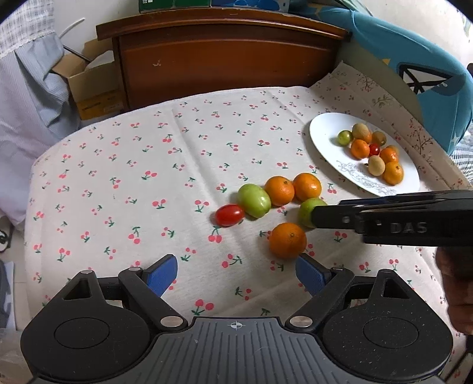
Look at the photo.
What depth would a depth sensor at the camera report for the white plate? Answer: 31.5 cm.
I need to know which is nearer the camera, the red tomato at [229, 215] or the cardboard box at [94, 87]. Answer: The red tomato.
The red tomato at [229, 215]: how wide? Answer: 2.7 cm.
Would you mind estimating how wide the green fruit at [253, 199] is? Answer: 3.4 cm.
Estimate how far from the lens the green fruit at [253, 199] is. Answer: 20.2 cm.
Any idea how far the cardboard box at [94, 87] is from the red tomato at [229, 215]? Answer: 45.9 cm.
